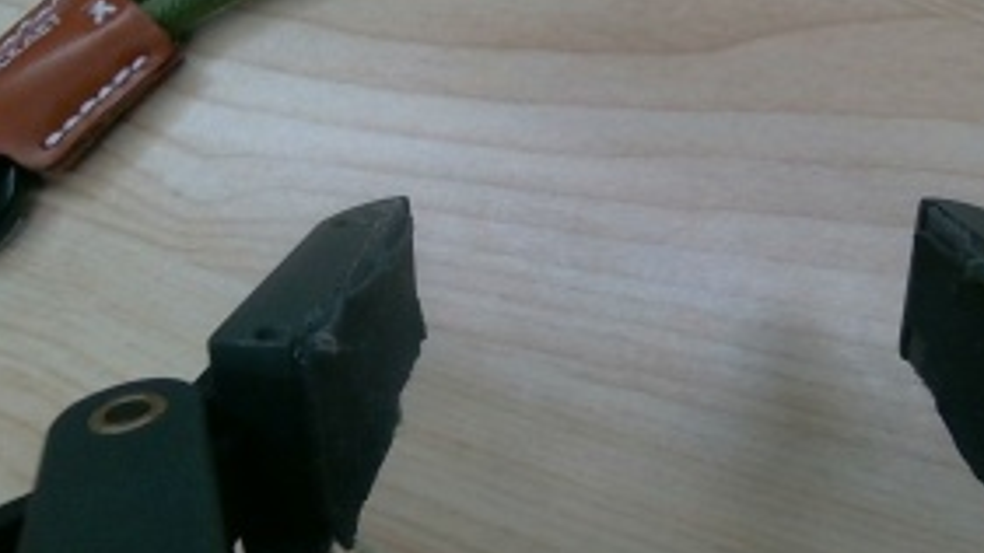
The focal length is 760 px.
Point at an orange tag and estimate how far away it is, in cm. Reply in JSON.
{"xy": [33, 103], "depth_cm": 12.5}
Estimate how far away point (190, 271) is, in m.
0.13
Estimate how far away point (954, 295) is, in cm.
8.6
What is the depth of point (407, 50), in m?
0.14
